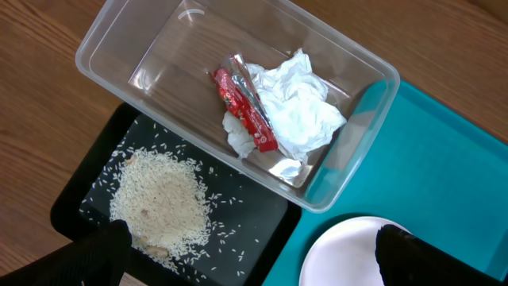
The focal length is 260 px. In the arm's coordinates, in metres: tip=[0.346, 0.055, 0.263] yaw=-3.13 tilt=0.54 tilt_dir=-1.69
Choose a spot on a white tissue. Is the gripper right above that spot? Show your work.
White tissue: pixel (305, 119)
Where the gripper would land: (239, 182)
Error right in the image ≈ 0.088 m
Error up in the image ≈ 0.086 m
Image right, in the arm's axes = (cos(yaw), sin(yaw)) = (cos(-3.13), sin(-3.13)) = (-1.000, -0.012)
Image up, in the arm's axes = (-sin(yaw), cos(yaw)) = (0.012, -1.000)
Move = error right × image right + error up × image up = 0.088 × (-1.000, -0.012) + 0.086 × (0.012, -1.000) = (-0.087, -0.087) m
New position = tip + move = (0.346, 0.055) + (-0.087, -0.087) = (0.259, -0.032) m
Distance to move = √((-0.087)² + (-0.087)²) = 0.123 m
Lined up (within 0.02 m)? 0.123 ≥ 0.02, so no
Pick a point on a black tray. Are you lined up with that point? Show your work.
Black tray: pixel (267, 215)
Where the gripper would land: (239, 182)
Error right in the image ≈ 0.039 m
Error up in the image ≈ -0.046 m
Image right, in the arm's axes = (cos(yaw), sin(yaw)) = (cos(-3.13), sin(-3.13)) = (-1.000, -0.012)
Image up, in the arm's axes = (-sin(yaw), cos(yaw)) = (0.012, -1.000)
Move = error right × image right + error up × image up = 0.039 × (-1.000, -0.012) + (-0.046) × (0.012, -1.000) = (-0.040, 0.046) m
New position = tip + move = (0.346, 0.055) + (-0.040, 0.046) = (0.306, 0.101) m
Distance to move = √((-0.040)² + 0.046²) = 0.061 m
Lined up (within 0.02 m)? 0.061 ≥ 0.02, so no
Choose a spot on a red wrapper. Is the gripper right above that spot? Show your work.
Red wrapper: pixel (230, 76)
Where the gripper would land: (239, 182)
Error right in the image ≈ -0.013 m
Error up in the image ≈ 0.135 m
Image right, in the arm's axes = (cos(yaw), sin(yaw)) = (cos(-3.13), sin(-3.13)) = (-1.000, -0.012)
Image up, in the arm's axes = (-sin(yaw), cos(yaw)) = (0.012, -1.000)
Move = error right × image right + error up × image up = -0.013 × (-1.000, -0.012) + 0.135 × (0.012, -1.000) = (0.015, -0.135) m
New position = tip + move = (0.346, 0.055) + (0.015, -0.135) = (0.361, -0.080) m
Distance to move = √(0.015² + (-0.135)²) = 0.136 m
Lined up (within 0.02 m)? 0.136 ≥ 0.02, so no
